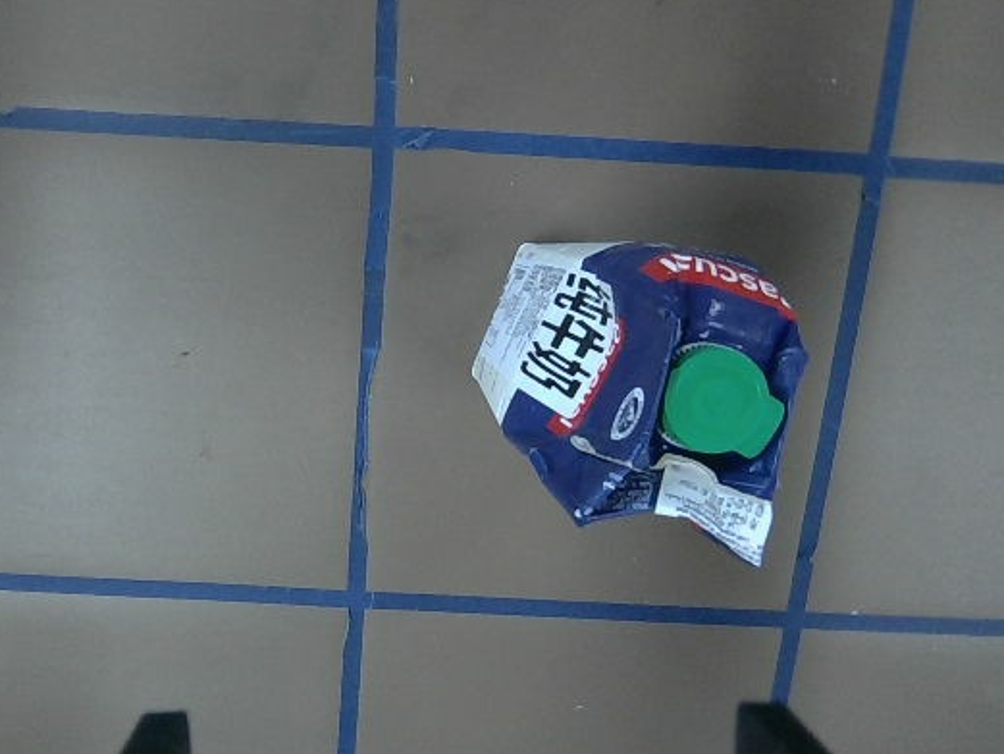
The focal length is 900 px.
Edge to edge, the green cap spans 3.4 cm.
From the lens, the green cap is about 25.9 cm away.
